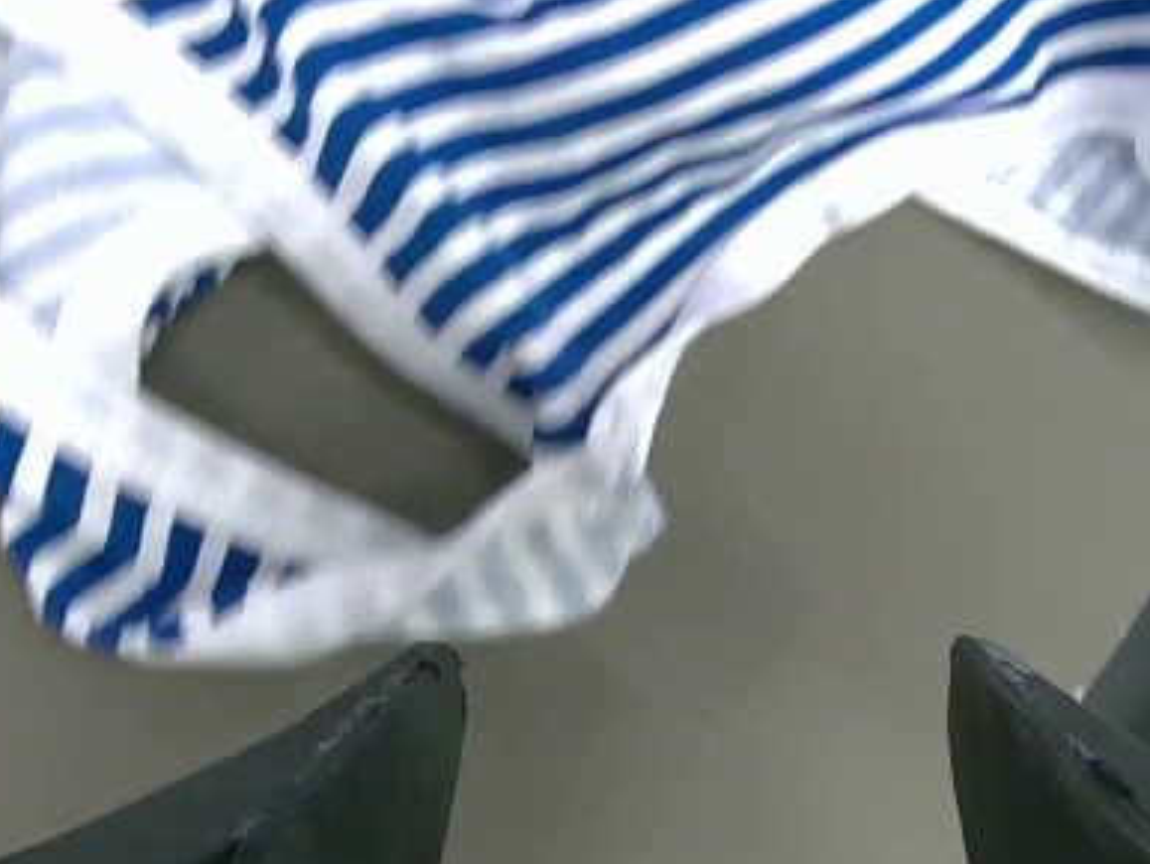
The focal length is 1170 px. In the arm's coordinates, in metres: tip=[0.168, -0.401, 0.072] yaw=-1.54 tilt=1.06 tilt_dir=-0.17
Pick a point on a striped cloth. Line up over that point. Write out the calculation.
Striped cloth: pixel (546, 78)
Where the gripper would land: (595, 679)
Gap right in the picture ≈ -0.016 m
Gap up in the picture ≈ 0.094 m
Picture right, in the arm's axes = (cos(yaw), sin(yaw)) = (cos(-1.54), sin(-1.54)) = (0.031, -1.000)
Picture up, in the arm's axes = (-sin(yaw), cos(yaw)) = (1.000, 0.031)
Move = gap right × picture right + gap up × picture up = -0.016 × (0.031, -1.000) + 0.094 × (1.000, 0.031) = (0.094, 0.019) m
New position = tip + move = (0.168, -0.401) + (0.094, 0.019) = (0.262, -0.382) m
Distance to move = √(0.094² + 0.019²) = 0.096 m
Lined up to begin with (within 0.02 m)? 0.096 ≥ 0.02, so no
